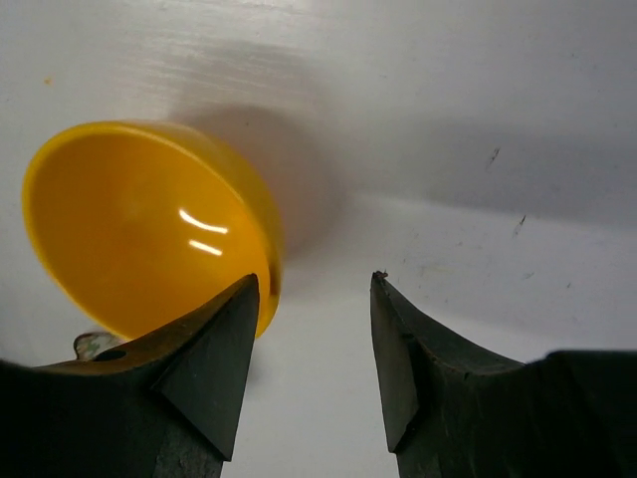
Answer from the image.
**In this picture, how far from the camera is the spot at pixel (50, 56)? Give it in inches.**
7.2 inches.

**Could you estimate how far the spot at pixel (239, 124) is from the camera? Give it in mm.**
181 millimetres.

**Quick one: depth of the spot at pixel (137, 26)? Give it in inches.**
6.6 inches.

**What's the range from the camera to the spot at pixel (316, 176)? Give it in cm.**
18.7 centimetres.

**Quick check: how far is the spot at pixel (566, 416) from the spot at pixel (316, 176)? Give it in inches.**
6.4 inches.

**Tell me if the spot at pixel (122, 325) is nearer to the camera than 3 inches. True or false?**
False.

